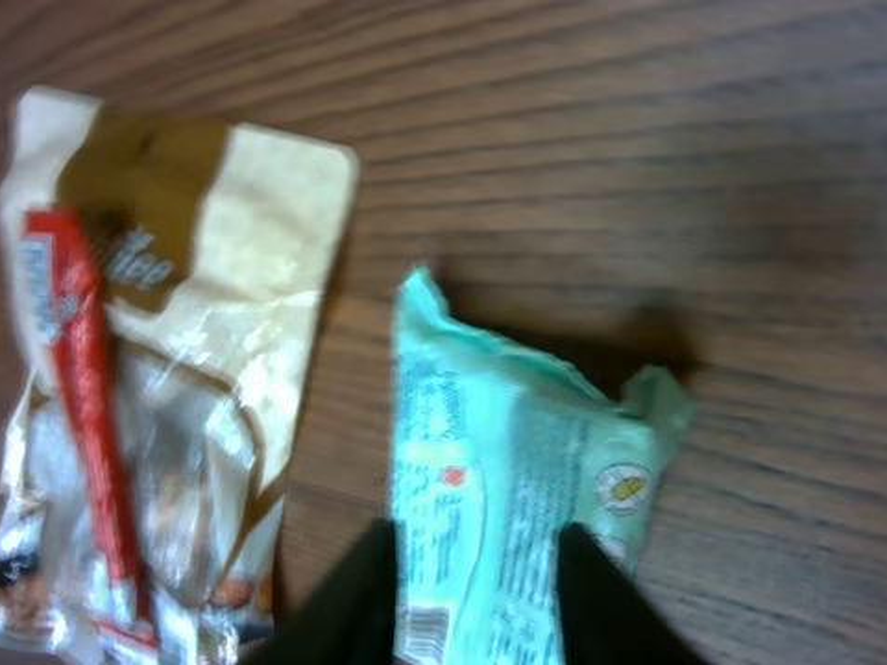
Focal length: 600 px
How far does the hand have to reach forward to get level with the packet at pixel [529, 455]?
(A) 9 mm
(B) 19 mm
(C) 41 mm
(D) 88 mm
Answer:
C
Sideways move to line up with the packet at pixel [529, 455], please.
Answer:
10 mm to the right.
